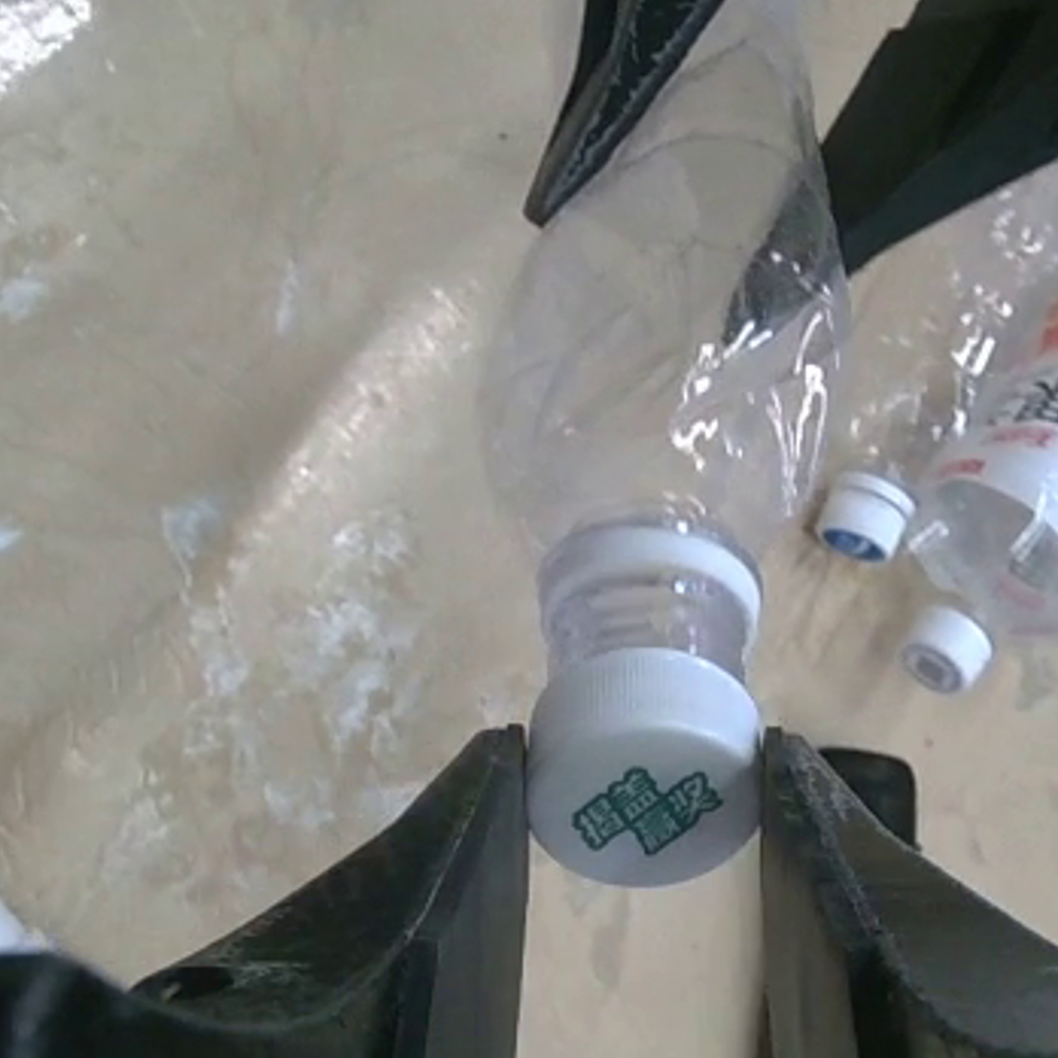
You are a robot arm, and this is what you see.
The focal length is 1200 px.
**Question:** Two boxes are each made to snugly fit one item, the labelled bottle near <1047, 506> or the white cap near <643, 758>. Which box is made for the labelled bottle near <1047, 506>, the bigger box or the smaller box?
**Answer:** The bigger box.

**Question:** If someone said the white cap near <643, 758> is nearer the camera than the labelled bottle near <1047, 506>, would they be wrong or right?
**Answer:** Right.

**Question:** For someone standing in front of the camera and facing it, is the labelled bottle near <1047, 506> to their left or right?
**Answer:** Left.

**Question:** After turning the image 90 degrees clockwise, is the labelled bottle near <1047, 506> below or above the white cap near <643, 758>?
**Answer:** Below.

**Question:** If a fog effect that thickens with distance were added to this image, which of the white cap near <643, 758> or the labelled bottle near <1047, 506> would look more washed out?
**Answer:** The labelled bottle.

